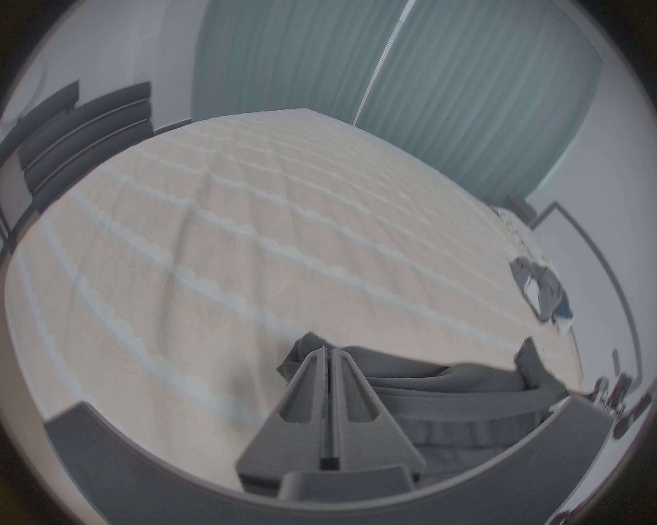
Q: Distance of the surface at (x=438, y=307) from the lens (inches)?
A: Around 8.5 inches.
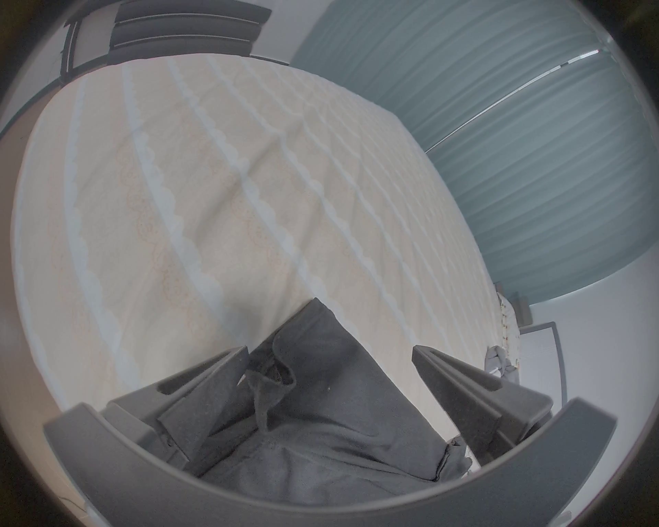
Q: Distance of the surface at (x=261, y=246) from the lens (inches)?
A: Around 5.7 inches.
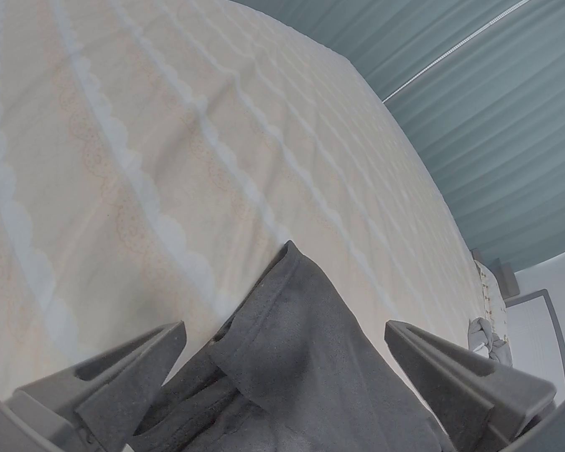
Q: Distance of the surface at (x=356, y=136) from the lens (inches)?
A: Around 15.8 inches.
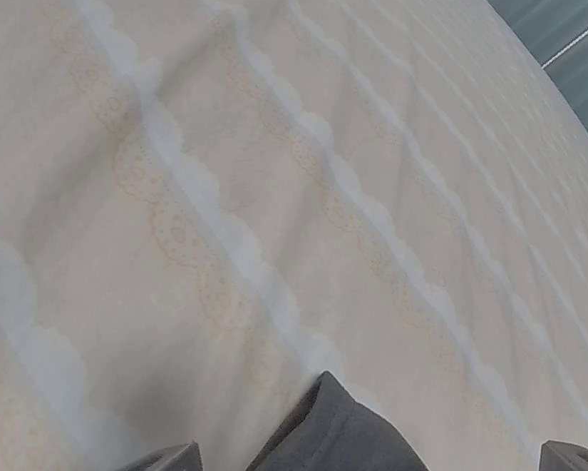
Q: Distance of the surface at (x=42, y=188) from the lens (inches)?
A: Around 4.6 inches.
